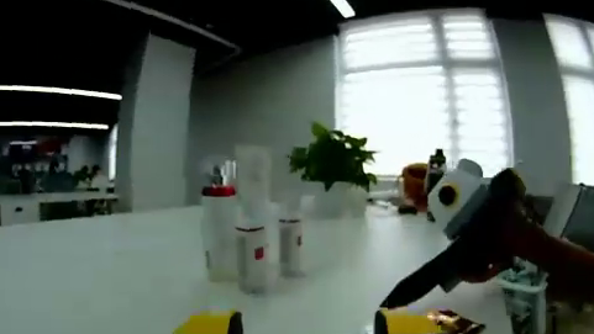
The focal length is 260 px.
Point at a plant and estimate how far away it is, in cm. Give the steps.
Pixel: (336, 155)
Edges: (296, 147), (365, 170)
Size in the image = sqrt((365 - 296)^2 + (170 - 147)^2) = 73 px
Actual size ≈ 30.6 cm
Distance = focal length * actual size / size in the image = 260 * 30.6 / 73 = 109.0 cm
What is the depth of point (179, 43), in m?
2.595
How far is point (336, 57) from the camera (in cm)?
255.7
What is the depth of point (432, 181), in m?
0.782
